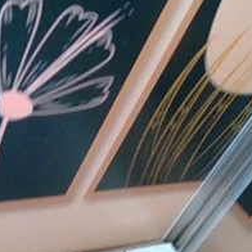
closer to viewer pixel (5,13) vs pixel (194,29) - pixel (5,13)
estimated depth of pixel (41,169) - 54.4 centimetres
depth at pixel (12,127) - 47.9 centimetres
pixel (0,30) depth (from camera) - 40.0 centimetres
